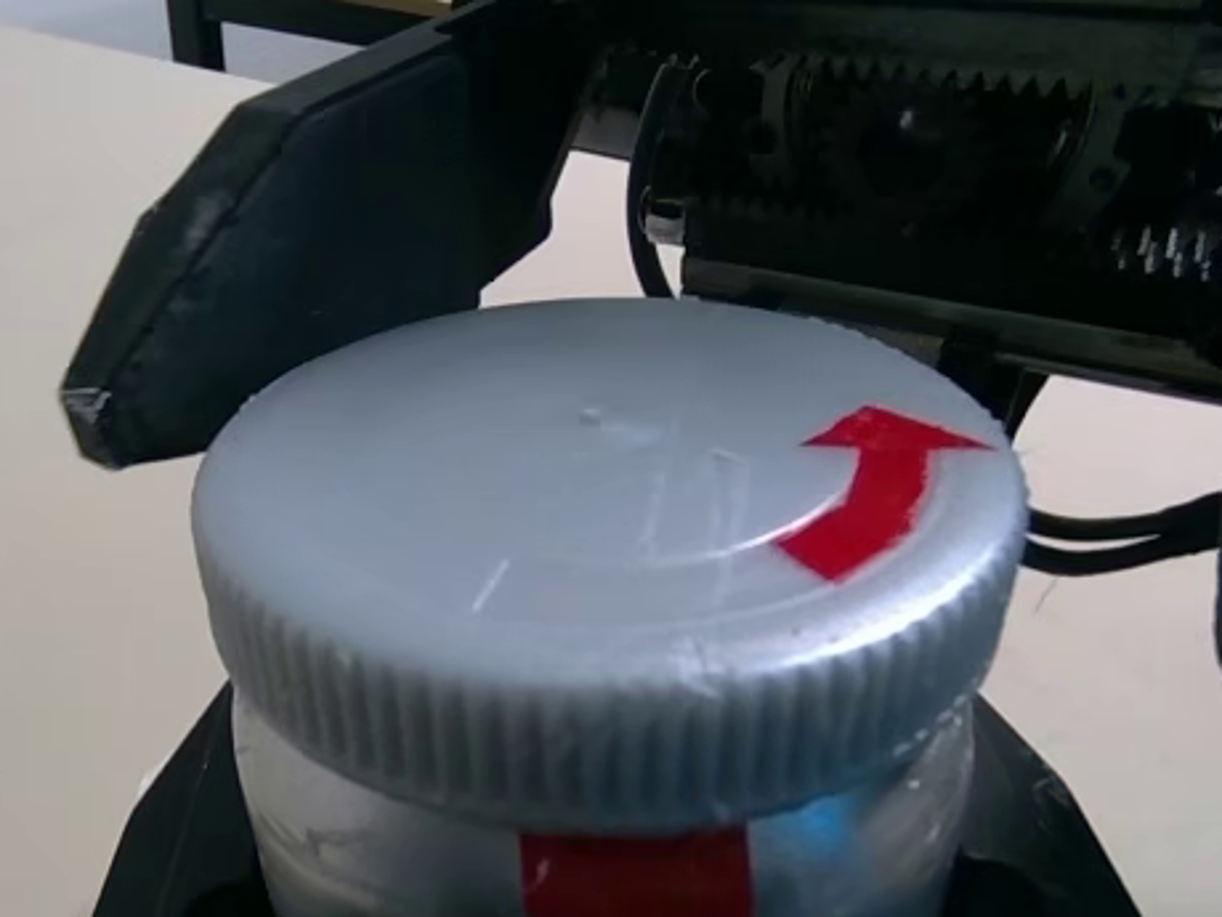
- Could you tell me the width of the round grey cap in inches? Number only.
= 2.1
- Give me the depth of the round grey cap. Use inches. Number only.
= 2.6
